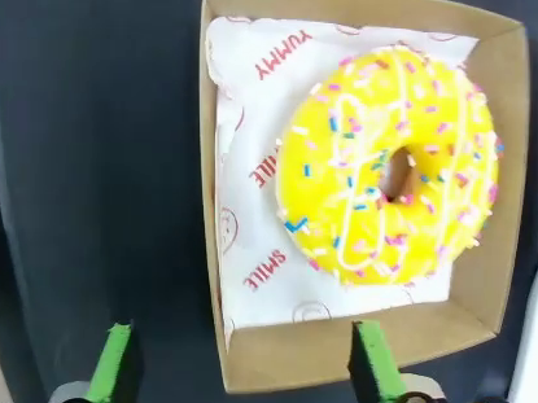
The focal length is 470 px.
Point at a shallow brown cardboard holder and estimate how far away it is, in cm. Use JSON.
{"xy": [306, 353], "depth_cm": 19.2}
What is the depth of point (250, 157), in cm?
18.6
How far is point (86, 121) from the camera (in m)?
0.170
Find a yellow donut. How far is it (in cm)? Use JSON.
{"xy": [393, 99], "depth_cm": 15.6}
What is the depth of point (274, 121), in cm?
18.3
